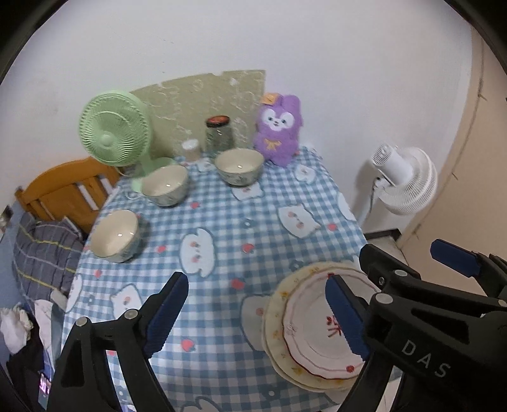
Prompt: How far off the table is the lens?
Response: 32.2 cm

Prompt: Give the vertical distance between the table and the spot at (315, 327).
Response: 2.7 cm

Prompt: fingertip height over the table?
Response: 20.1 cm

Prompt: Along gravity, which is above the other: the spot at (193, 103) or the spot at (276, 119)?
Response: the spot at (193, 103)

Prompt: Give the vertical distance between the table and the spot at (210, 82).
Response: 24.9 cm

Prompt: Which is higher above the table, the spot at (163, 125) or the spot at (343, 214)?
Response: the spot at (163, 125)

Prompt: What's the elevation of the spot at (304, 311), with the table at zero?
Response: 3.1 cm

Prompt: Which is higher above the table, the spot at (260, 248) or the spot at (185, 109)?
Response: the spot at (185, 109)

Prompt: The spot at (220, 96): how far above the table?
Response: 19.8 cm

